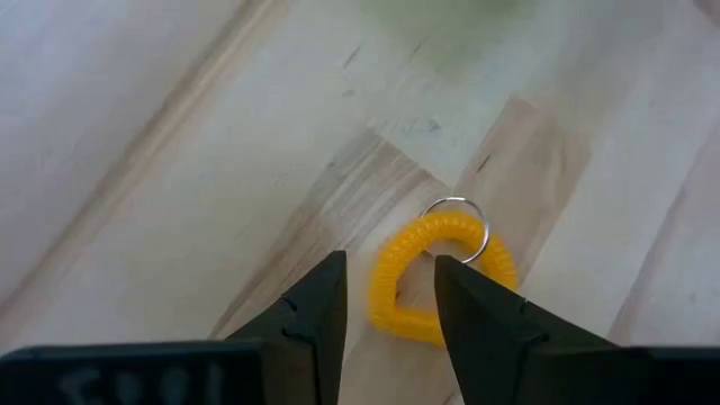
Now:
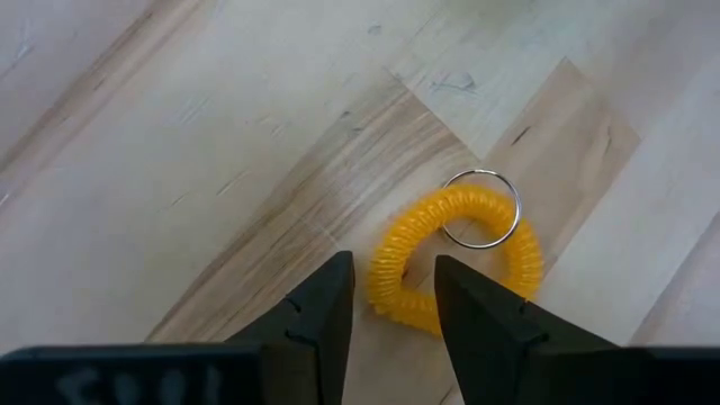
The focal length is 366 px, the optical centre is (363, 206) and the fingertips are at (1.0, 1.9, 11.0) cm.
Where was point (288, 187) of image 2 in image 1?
[291, 231]
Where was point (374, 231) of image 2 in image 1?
[367, 260]
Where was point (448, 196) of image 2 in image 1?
[426, 223]
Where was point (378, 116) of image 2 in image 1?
[359, 164]
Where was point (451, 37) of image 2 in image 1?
[413, 90]
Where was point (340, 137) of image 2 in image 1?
[328, 185]
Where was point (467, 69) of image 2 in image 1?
[430, 114]
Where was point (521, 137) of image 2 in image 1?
[484, 165]
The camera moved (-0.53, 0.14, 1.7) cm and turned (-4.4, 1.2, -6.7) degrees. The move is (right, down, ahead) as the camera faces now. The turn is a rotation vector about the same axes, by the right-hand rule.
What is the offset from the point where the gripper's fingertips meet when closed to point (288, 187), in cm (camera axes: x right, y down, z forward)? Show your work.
In image 1: (291, 231)
Lens distortion: small
Without the rotation = (291, 231) rotated by (4.4, -1.2, 6.7) degrees = (282, 194)
Disparity in y = 194 - 187 = 7 px, too small to triangulate
Estimated depth ~ 9.2 cm
Right of the camera = (x - centre x) * depth / focal length = (288 - 363) * 9.2 / 366 = -1.9 cm
Down from the camera = (y - centre y) * depth / focal length = (187 - 206) * 9.2 / 366 = -0.5 cm
Offset = (right, down, depth) - fingertips = (-1.9, -0.5, 9.2) - (1.0, 1.9, 11.0) = (-2.9, -2.4, -1.8) cm
If I closed now, would that point be between the fingertips? no
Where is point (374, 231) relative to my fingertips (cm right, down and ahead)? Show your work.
In image 1: (367, 260)
Lens distortion: small
Without the rotation = (367, 260) rotated by (4.4, -1.2, 6.7) degrees = (355, 231)
Disparity in x = 355 - 374 = -19 px
Pixels from centre = 355 - 363 = -8 px
Depth = (focal length * move right - pixels from centre * move ahead) / disparity = (366 * (-0.53) - (-8) * 1.7) / (-19) = (-193.98 - (-13.6)) / (-19) = -180.38 / (-19) = 9.5 cm
Right of the camera = (x - centre x) * depth / focal length = (374 - 363) * 9.5 / 366 = 0.3 cm
Down from the camera = (y - centre y) * depth / focal length = (231 - 206) * 9.5 / 366 = 0.6 cm
Offset = (right, down, depth) - fingertips = (0.3, 0.6, 9.5) - (1.0, 1.9, 11.0) = (-0.7, -1.3, -1.5) cm
If I closed now, would that point be between the fingertips? maybe
